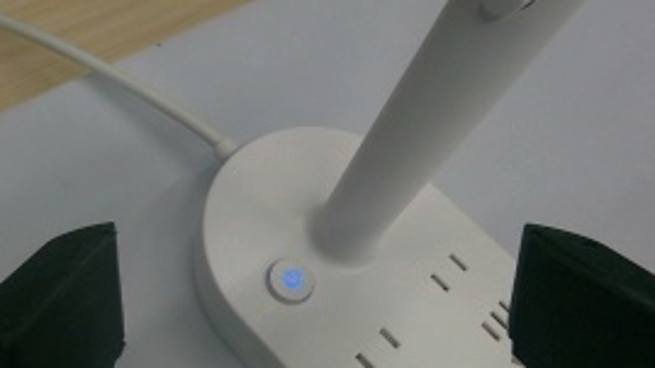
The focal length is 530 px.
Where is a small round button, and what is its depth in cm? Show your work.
Position in the image: (290, 279)
Edge pixels: (290, 259), (290, 303)
Size in pixels = 303 - 259 = 44 px
Real size: about 1.5 cm
Depth = focal length * real size / size in pixels = 530 * 1.5 / 44 = 18.1 cm
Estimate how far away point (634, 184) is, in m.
0.282
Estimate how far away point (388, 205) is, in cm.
15.6
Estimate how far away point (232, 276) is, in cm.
17.6
